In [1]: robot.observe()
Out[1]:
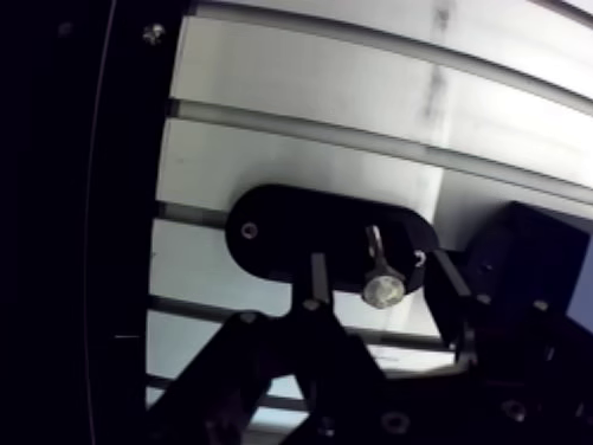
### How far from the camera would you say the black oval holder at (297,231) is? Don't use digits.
Eight inches

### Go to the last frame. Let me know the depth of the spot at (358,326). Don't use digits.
Nine inches

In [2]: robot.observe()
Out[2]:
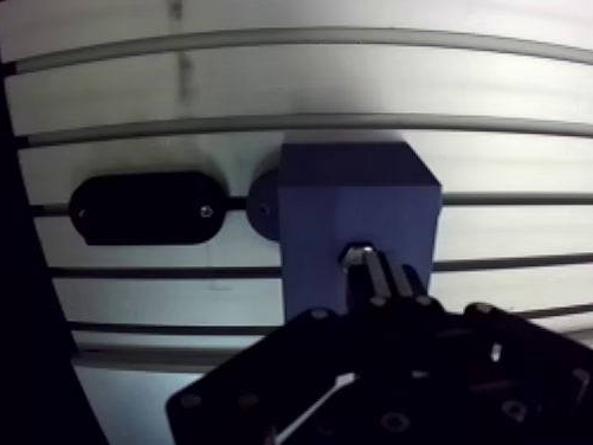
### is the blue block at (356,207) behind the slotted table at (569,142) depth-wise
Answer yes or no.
No

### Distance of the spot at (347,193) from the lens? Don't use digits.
Eight inches

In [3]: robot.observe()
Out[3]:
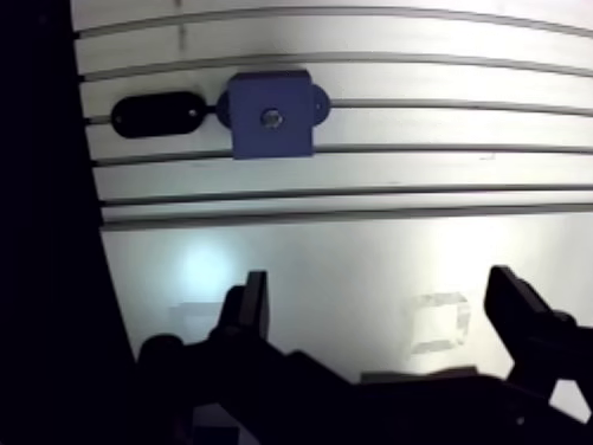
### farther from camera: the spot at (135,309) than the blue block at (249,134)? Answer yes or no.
Yes

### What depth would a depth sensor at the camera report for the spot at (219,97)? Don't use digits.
Eighteen inches

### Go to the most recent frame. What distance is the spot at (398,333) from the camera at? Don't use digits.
Twenty-three inches

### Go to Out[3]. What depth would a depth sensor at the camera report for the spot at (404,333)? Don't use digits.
Twenty-three inches

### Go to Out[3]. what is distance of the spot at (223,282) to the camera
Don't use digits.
Twenty-one inches

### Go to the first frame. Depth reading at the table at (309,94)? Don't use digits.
Eight inches

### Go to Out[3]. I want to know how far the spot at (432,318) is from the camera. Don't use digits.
Twenty-three inches

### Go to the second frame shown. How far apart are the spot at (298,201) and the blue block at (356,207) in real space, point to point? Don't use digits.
One inch

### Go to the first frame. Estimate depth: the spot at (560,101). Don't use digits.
Eight inches

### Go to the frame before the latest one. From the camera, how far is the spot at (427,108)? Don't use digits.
Ten inches

